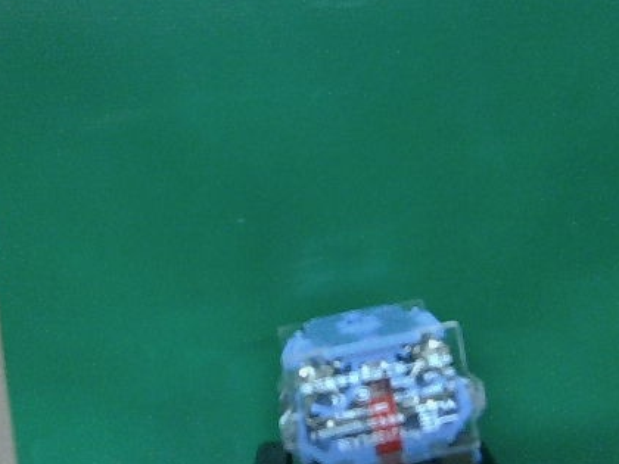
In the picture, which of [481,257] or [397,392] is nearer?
[397,392]

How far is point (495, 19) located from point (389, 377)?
8.0cm

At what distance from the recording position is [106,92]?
0.15 metres

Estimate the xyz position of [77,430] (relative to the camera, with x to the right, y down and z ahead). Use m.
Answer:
(-0.053, 0.045, 0.156)

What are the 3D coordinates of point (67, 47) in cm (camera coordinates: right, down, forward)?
(-5.1, -3.9, 14.4)

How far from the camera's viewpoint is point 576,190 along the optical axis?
6.04 inches

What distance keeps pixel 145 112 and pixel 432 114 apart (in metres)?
0.06

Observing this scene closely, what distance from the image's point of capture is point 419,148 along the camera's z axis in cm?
15.1

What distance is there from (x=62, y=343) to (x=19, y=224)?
0.03 meters

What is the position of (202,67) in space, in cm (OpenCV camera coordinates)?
(-2.3, -3.5, 14.6)

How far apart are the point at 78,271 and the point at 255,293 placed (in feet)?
0.13

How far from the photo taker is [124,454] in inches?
6.22

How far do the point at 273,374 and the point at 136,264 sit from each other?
4.0 cm

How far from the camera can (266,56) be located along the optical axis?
147 mm

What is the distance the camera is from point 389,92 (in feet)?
0.49

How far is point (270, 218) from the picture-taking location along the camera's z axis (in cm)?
15.2

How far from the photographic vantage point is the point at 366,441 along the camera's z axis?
0.13 metres

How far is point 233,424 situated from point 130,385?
0.083 ft

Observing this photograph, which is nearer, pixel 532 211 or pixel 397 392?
pixel 397 392

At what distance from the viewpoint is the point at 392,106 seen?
0.15 meters
